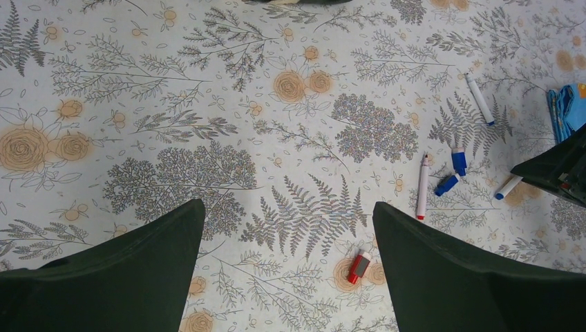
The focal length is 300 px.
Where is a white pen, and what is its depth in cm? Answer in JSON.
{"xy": [473, 86], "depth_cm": 43.3}
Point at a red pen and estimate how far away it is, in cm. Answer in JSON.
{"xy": [361, 263], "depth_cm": 35.0}
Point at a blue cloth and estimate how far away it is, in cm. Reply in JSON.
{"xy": [566, 102], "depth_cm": 46.5}
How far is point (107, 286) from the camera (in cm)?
7.2
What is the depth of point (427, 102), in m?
0.415
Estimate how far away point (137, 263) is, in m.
0.085
